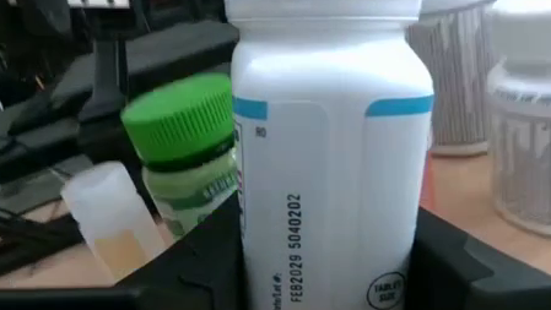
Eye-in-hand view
1. Point <103, 195> vs the white bottle at <327, 136>: is the first one farther from the camera?
(1) No
(2) Yes
2
2. For point <115, 132> and point <196, 291>, which is farther from the camera?
(1) point <196, 291>
(2) point <115, 132>
2
3. which is deeper point <395, 124> or point <541, 119>
(1) point <395, 124>
(2) point <541, 119>
2
4. Please report the distance between the lens and point <395, 50>.
(1) 10.7 cm
(2) 6.5 cm
2
5. how far is it the white bottle at <327, 136> to point <103, 195>
(1) 15.5 cm
(2) 40.8 cm
(3) 25.2 cm
(4) 9.6 cm
1
6. how far away is point <204, 223> from the camera in this shot
(1) 8.1 cm
(2) 3.8 cm
1
